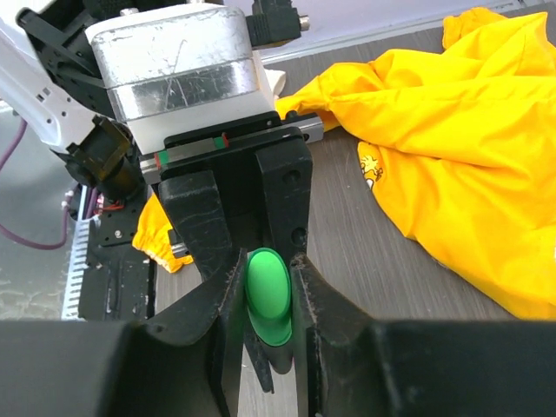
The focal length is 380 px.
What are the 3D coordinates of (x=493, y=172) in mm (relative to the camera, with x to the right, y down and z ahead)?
(260, -43, 452)

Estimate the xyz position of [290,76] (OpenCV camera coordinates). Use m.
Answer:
(0.022, -0.234, 0.667)

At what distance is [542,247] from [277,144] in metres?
0.426

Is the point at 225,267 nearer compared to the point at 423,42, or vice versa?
the point at 225,267

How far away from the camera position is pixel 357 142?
0.572 meters

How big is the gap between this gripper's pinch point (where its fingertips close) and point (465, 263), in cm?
34.3

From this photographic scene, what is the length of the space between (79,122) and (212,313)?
454 mm

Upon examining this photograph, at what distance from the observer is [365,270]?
0.477m

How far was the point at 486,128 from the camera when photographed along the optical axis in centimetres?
45.3

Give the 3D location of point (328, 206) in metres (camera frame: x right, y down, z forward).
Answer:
(0.071, -0.003, 0.530)

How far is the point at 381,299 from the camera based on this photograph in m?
0.456

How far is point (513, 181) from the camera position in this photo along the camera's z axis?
1.446ft

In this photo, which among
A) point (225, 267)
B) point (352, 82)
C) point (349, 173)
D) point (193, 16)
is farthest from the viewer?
point (349, 173)

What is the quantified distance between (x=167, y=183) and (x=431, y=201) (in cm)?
38.9

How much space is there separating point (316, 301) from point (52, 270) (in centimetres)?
57.7

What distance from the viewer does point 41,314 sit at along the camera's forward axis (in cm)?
51.8

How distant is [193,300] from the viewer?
95 mm

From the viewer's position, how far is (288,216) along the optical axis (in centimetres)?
16.3

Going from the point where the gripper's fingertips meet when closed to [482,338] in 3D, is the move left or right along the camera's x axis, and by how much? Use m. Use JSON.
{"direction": "right", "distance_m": 0.023}

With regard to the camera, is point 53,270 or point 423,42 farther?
point 423,42

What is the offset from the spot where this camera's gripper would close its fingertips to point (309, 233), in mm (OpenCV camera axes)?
(48, 14, 366)

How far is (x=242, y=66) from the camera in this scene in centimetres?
10.5

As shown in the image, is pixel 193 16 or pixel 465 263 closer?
pixel 193 16

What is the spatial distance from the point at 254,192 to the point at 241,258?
1.78 inches

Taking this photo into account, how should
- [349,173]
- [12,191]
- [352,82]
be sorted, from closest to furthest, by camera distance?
1. [352,82]
2. [349,173]
3. [12,191]

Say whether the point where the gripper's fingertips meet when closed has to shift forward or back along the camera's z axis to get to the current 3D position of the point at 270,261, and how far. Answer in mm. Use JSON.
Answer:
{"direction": "back", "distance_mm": 22}

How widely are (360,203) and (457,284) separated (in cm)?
15.9
